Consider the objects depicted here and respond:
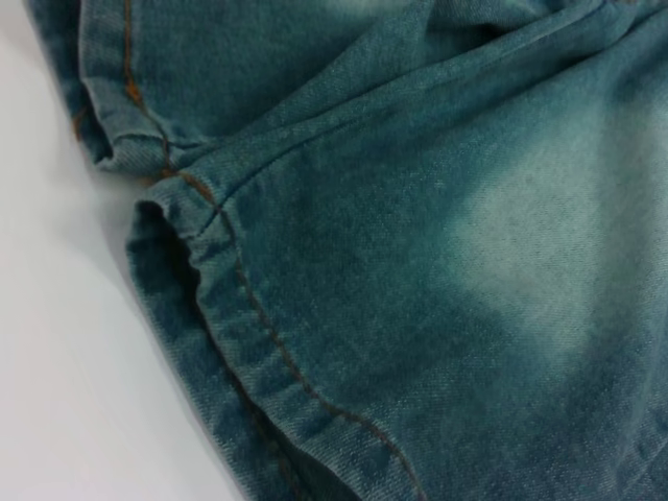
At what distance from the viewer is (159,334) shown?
17.9 centimetres

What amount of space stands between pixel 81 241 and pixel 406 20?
13.4cm

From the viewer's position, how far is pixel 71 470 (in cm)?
16.0

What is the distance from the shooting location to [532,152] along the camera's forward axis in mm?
257

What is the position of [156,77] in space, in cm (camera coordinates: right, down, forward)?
(-5.4, -5.6, 20.4)

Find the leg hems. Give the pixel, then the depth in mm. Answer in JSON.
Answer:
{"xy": [209, 313], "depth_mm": 183}

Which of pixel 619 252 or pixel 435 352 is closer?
pixel 435 352

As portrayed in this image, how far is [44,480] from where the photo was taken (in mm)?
156

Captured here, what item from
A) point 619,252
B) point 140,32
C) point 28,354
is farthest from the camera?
point 619,252

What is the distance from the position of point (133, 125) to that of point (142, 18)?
4.1 centimetres

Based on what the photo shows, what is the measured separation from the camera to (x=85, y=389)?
167 mm

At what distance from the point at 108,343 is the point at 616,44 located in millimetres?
251

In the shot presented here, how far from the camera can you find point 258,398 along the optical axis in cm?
18.2

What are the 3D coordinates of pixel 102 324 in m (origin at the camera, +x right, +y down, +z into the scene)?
(-0.061, 0.019, 0.175)

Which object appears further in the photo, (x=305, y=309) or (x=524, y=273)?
(x=524, y=273)

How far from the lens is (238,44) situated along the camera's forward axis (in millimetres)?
222

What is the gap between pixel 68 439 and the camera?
16.2 centimetres

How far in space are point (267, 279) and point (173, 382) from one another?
4.0 cm
